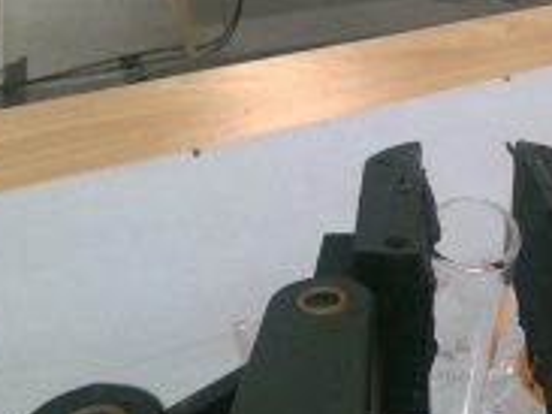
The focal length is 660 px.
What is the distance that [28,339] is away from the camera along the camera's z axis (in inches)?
11.47

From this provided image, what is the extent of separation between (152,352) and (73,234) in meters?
0.081

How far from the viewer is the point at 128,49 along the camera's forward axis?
172.4cm

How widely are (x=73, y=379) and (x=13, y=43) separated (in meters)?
1.657

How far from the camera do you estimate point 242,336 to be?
28.2cm

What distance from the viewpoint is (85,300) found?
0.996 feet

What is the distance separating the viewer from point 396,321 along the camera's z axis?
0.267ft

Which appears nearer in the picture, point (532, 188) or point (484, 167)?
point (532, 188)

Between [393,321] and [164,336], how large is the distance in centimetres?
21.7

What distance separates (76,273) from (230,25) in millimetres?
1522

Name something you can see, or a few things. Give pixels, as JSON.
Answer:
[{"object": "clear uncapped test tube", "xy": [463, 288]}]

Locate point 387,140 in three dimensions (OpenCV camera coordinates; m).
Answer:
(0.064, -0.038, 0.365)

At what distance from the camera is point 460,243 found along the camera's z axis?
0.115 meters

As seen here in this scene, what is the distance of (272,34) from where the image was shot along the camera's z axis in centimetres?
173.6

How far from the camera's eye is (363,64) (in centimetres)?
45.4

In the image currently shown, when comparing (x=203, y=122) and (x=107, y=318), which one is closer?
(x=107, y=318)

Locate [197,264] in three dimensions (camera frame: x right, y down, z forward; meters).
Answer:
(-0.034, 0.026, 0.312)
